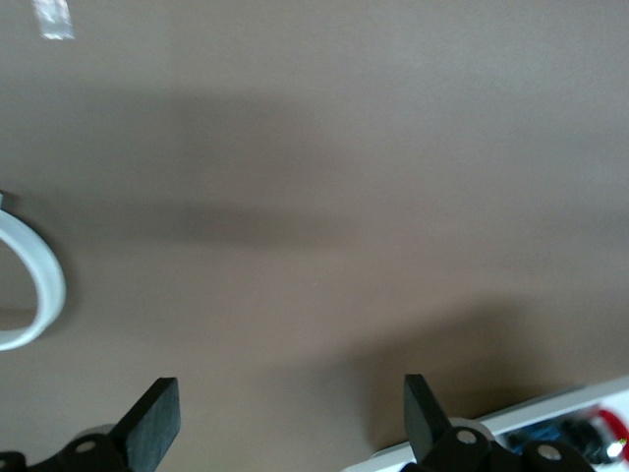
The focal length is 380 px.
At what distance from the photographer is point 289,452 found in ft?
1.596

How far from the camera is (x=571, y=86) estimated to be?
318mm

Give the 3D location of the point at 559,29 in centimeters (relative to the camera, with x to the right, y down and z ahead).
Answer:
(19.4, -16.8, 30.2)

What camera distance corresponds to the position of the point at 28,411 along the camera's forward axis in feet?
1.498

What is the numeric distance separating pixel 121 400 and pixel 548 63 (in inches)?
22.08

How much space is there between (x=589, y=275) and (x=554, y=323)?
62mm

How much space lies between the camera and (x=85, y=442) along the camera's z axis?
0.339 feet

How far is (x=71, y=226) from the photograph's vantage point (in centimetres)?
36.5

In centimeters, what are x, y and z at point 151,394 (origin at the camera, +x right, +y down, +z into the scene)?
(-5.8, 5.4, 13.3)

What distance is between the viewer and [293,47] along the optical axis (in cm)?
30.6

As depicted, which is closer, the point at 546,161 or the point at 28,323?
the point at 546,161

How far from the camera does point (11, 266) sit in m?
0.382

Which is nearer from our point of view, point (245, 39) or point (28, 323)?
point (245, 39)

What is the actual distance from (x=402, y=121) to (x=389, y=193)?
0.065 meters

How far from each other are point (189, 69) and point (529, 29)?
0.277 metres

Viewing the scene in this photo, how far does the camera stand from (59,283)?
38.5cm

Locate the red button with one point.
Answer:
(616, 425)

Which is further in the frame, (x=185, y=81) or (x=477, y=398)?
(x=477, y=398)
